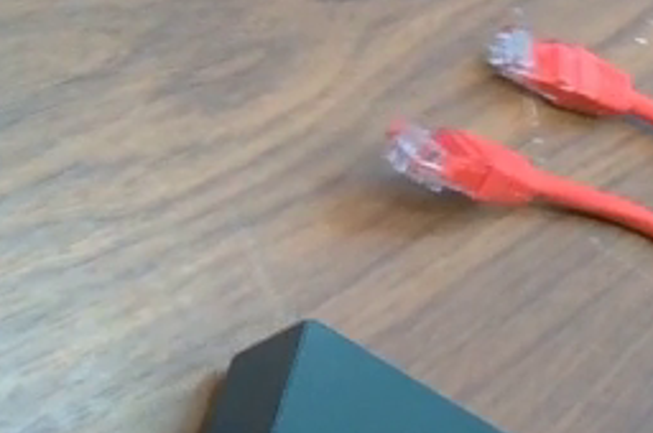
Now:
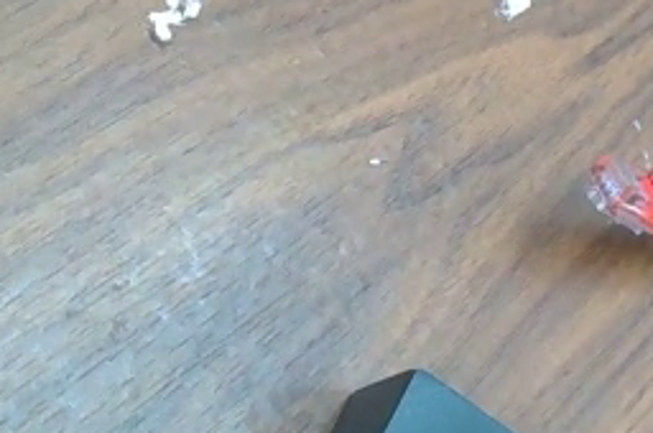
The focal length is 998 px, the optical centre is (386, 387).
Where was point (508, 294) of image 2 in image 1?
[405, 94]
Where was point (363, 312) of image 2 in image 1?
[284, 64]
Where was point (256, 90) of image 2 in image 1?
out of view
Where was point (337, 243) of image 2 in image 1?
[268, 5]
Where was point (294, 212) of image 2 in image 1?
out of view
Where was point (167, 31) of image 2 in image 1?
out of view
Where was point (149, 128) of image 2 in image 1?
out of view
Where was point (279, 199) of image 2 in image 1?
out of view
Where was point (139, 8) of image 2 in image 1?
out of view
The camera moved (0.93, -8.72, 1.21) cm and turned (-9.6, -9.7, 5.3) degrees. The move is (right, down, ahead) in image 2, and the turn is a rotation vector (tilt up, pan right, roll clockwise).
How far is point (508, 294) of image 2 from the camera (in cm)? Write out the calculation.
In image 1: (405, 94)
Lens distortion: small
Corrected for the turn = (405, 94) rotated by (9.6, 9.7, -5.3) degrees = (546, -114)
Disparity in y = -114 - 294 = -408 px
Pixels from centre = -114 - 387 = -501 px
Depth = (focal length * move down - pixels from centre * move ahead) / disparity = (998 * (-8.72) - (-501) * 1.21) / (-408) = (-8702.56 - (-606.21)) / (-408) = -8096.35 / (-408) = 19.8 cm
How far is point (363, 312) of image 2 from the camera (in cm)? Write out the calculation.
In image 1: (284, 64)
Lens distortion: small
Corrected for the turn = (284, 64) rotated by (9.6, 9.7, -5.3) degrees = (413, -127)
Disparity in y = -127 - 312 = -439 px
Pixels from centre = -127 - 387 = -514 px
Depth = (focal length * move down - pixels from centre * move ahead) / disparity = (998 * (-8.72) - (-514) * 1.21) / (-439) = (-8702.56 - (-621.94)) / (-439) = -8080.62 / (-439) = 18.4 cm
